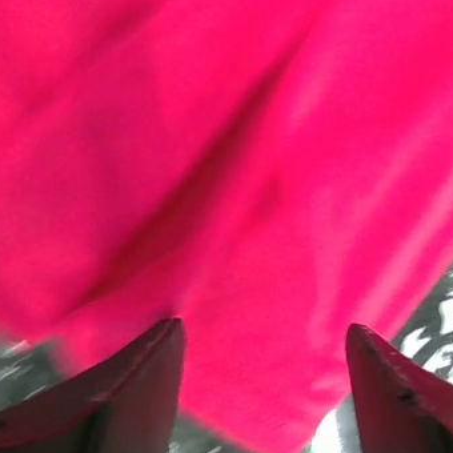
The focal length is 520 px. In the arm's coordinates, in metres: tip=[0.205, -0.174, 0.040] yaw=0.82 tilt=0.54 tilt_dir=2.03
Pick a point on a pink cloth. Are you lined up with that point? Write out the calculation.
Pink cloth: pixel (252, 141)
Spot straight below the gripper: (247, 297)
Error right in the image ≈ 0.002 m
Error up in the image ≈ 0.052 m
Image right, in the arm's axes = (cos(yaw), sin(yaw)) = (cos(0.82), sin(0.82)) = (0.682, 0.731)
Image up, in the arm's axes = (-sin(yaw), cos(yaw)) = (-0.731, 0.682)
Move = error right × image right + error up × image up = 0.002 × (0.682, 0.731) + 0.052 × (-0.731, 0.682) = (-0.037, 0.037) m
New position = tip + move = (0.205, -0.174) + (-0.037, 0.037) = (0.168, -0.137) m
Distance to move = √((-0.037)² + 0.037²) = 0.052 m
Lined up (within 0.02 m)? 0.052 ≥ 0.02, so no
